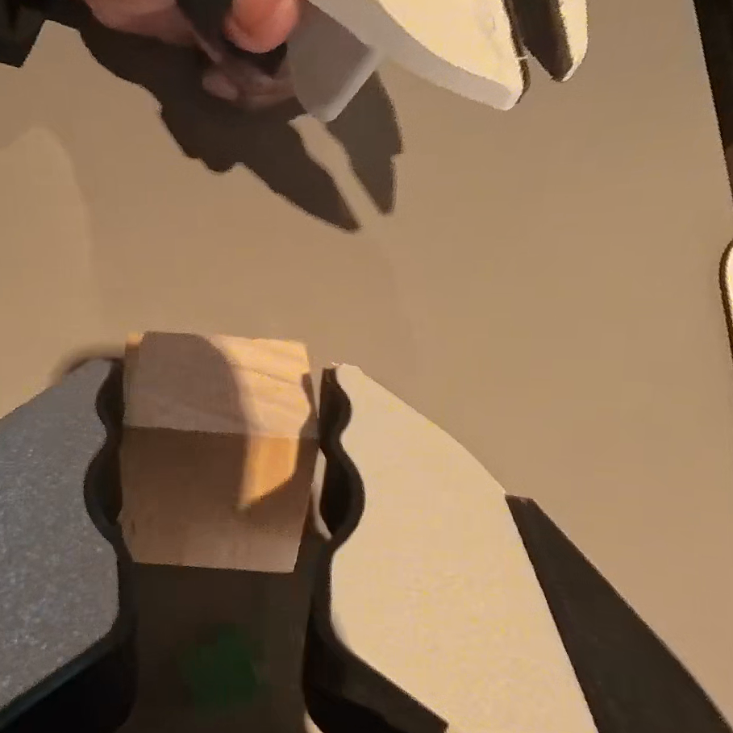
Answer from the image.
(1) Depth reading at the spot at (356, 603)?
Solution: 7.4 cm.
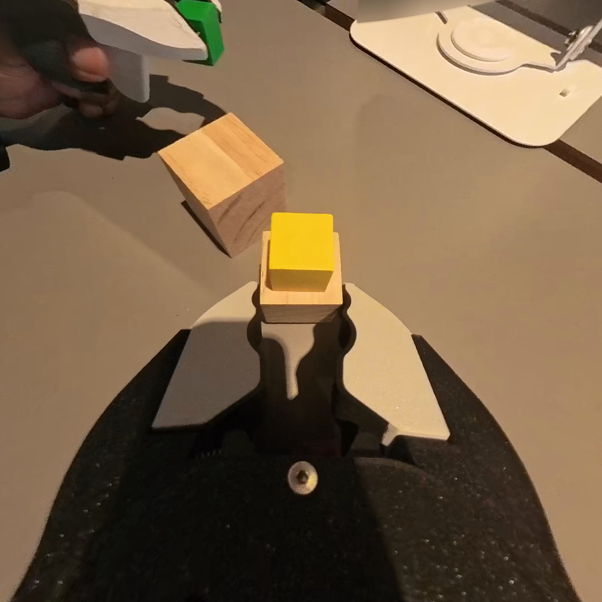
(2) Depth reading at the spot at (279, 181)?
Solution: 14.9 cm.
